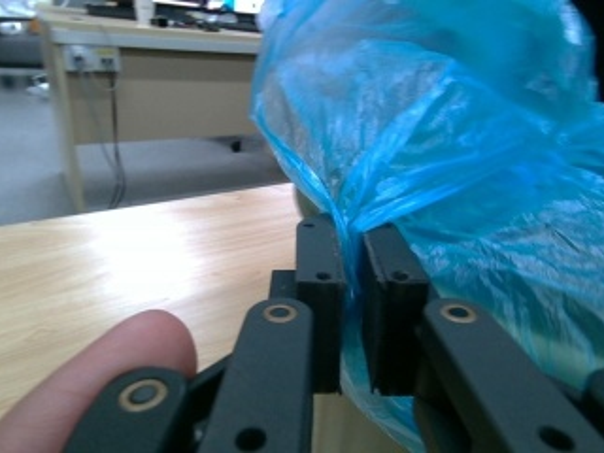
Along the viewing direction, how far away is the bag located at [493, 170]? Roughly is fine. about 0.13 m
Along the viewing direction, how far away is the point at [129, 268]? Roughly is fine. about 0.41 m
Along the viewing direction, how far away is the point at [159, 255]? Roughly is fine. about 0.44 m
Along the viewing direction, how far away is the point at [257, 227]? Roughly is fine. about 0.52 m
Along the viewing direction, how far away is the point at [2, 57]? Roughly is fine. about 2.99 m
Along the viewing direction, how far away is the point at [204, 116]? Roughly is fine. about 1.72 m
